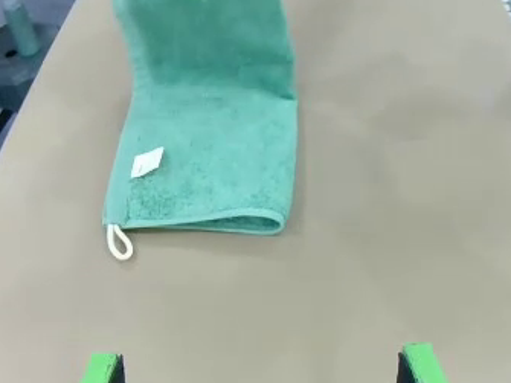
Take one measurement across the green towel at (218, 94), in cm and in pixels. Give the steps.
True size ~ 17.1 cm
Edges: (133, 94), (295, 94)
Size in pixels = 295 - 133 = 162 px
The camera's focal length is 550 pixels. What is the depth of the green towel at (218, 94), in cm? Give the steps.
Distance = focal length * true size / size in pixels = 550 * 17.1 / 162 = 58.1 cm
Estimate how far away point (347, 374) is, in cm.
40.4
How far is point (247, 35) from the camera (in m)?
0.507
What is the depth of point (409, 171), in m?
0.515
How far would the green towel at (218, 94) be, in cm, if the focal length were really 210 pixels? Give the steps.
Distance = focal length * true size / size in pixels = 210 * 17.1 / 162 = 22.2 cm
